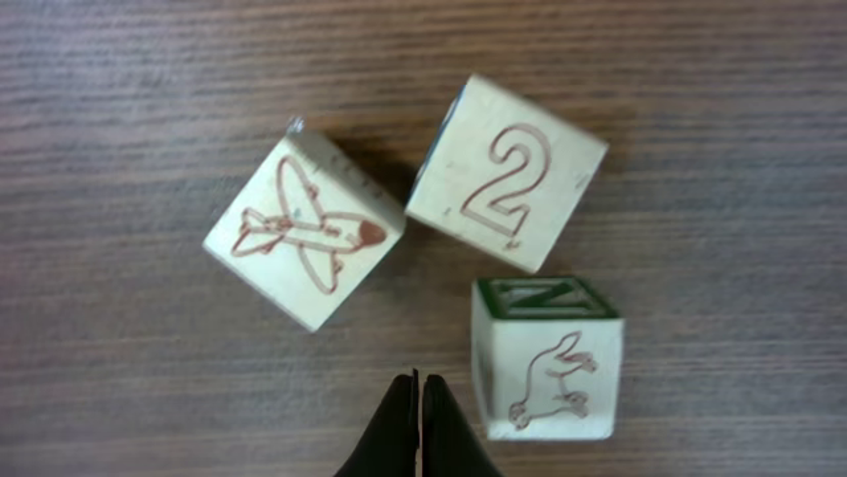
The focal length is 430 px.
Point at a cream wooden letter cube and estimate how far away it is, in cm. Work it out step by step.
Location: (512, 160)
Edges: (436, 141), (570, 212)
Size in the image = √((570 - 436)² + (212 - 141)²) = 152 px
Actual size ≈ 3.0 cm
Depth = focal length · actual size / size in the image = 430 · 3.0 / 152 = 8.5 cm
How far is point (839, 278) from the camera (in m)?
0.120
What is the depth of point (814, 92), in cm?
10.8
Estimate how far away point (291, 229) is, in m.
0.086
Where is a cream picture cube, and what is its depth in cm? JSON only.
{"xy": [545, 325], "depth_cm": 9.2}
